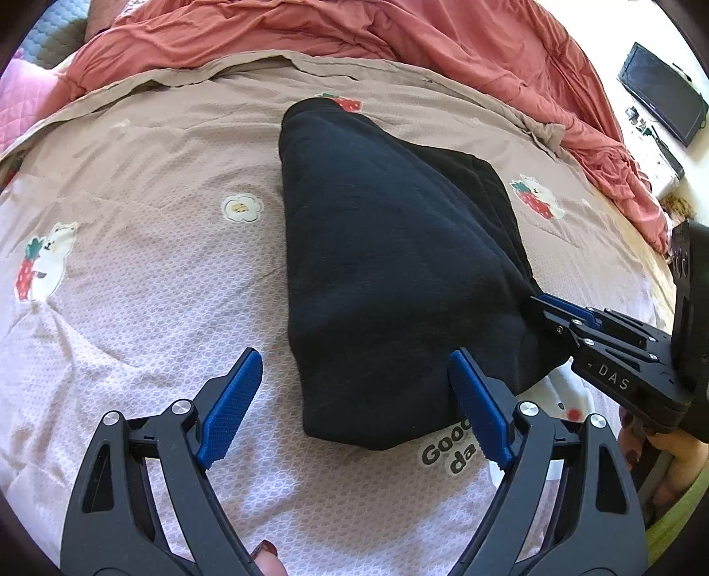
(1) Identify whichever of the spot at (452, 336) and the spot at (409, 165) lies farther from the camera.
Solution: The spot at (409, 165).
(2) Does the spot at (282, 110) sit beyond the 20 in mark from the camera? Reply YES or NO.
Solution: NO.
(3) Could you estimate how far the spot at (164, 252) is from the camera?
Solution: About 6.2 in.
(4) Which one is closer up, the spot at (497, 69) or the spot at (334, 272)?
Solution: The spot at (334, 272).
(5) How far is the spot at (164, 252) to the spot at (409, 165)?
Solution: About 7.0 in.
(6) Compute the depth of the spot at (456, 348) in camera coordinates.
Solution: About 4.7 in.
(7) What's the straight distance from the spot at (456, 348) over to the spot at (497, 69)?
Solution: About 26.2 in.
